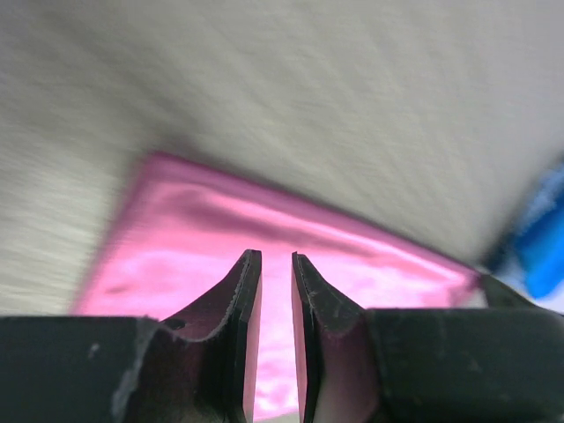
- the spot at pixel [49, 152] observed depth: 141 millimetres
- the spot at pixel [107, 255] observed depth: 178 millimetres
- the spot at pixel [11, 277] observed depth: 157 millimetres
- the spot at pixel [241, 177] observed depth: 198 millimetres
- the spot at pixel [252, 124] observed depth: 185 millimetres
- the spot at pixel [390, 210] observed depth: 300 millimetres
- distance camera to the spot at pixel [359, 18]: 188 millimetres
- the spot at pixel [49, 152] → the spot at pixel [390, 210] length: 249 millimetres
